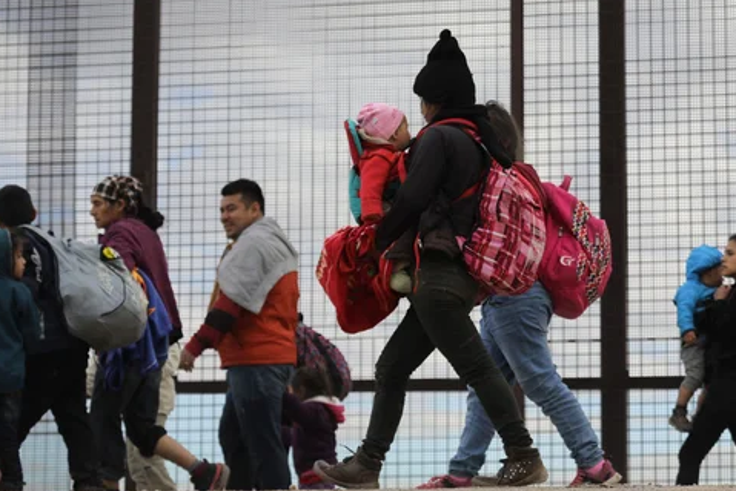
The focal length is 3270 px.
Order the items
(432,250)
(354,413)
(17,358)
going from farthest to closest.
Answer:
(354,413)
(17,358)
(432,250)

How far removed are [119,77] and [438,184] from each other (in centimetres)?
840

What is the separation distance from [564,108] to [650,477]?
2.30 m

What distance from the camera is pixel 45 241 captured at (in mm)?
16421

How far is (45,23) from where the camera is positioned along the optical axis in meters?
21.3

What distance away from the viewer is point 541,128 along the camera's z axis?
64.6ft

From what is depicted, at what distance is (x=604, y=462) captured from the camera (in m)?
14.4

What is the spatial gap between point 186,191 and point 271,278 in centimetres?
405

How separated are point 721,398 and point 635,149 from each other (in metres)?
3.05

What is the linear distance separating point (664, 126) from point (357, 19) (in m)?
2.18

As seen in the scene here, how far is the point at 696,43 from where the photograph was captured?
1990cm

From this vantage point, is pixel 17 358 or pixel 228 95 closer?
pixel 17 358

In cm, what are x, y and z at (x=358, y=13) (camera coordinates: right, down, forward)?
(-6, -147, 2063)

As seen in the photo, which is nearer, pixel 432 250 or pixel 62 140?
pixel 432 250

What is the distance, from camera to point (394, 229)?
12796mm

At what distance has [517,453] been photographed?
13.4 metres

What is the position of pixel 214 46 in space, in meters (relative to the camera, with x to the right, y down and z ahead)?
(-0.98, -1.26, 20.78)

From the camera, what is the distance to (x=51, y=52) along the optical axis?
21.1 m

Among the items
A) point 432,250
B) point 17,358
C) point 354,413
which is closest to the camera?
point 432,250

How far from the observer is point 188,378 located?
20.3 meters

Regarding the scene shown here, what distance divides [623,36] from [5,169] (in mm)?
4087

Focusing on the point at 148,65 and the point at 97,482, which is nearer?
the point at 97,482

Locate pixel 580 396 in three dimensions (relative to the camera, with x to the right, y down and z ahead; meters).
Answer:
(1.25, 0.90, 19.35)
